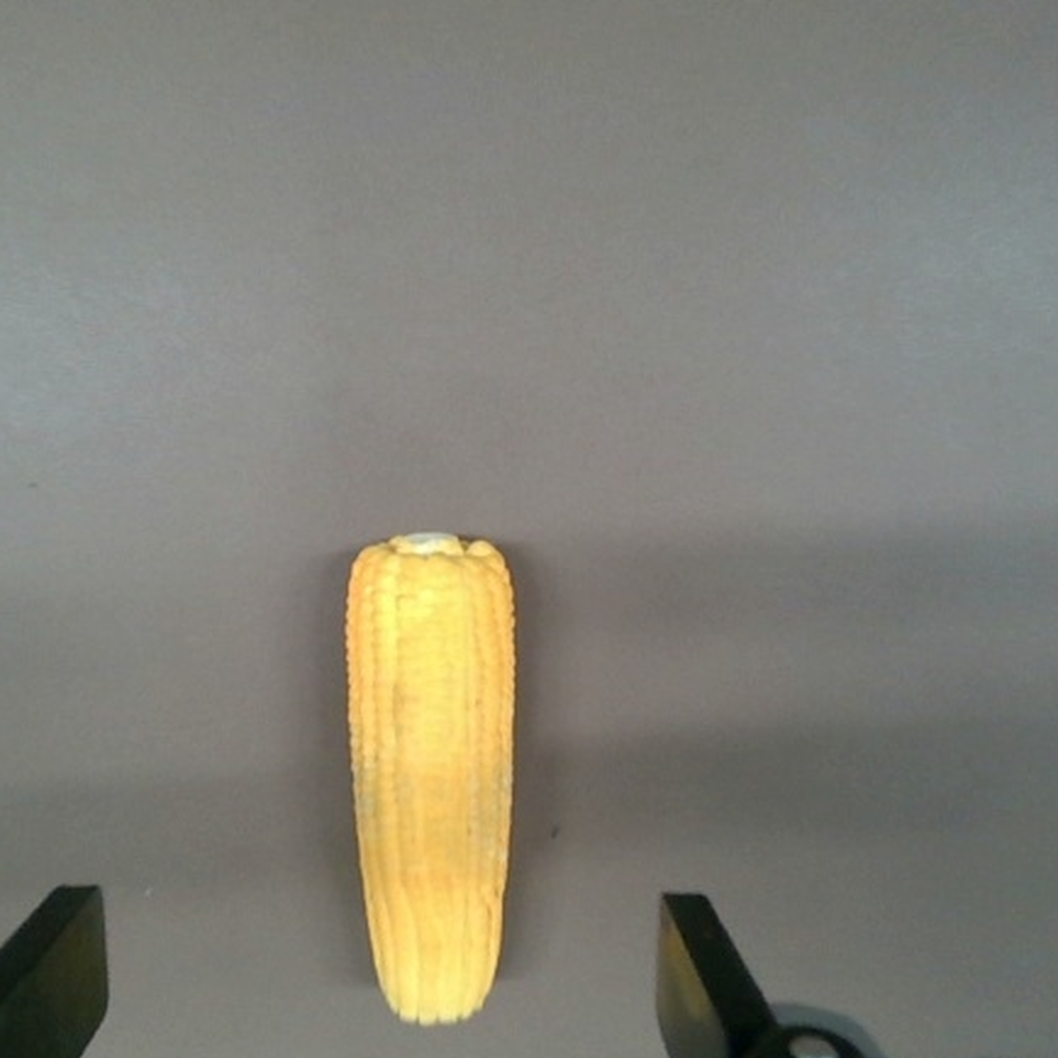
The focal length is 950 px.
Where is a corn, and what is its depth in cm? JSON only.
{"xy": [432, 654], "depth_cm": 27.1}
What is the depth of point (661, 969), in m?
0.142
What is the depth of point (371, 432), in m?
0.306
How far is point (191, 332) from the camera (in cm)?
30.2
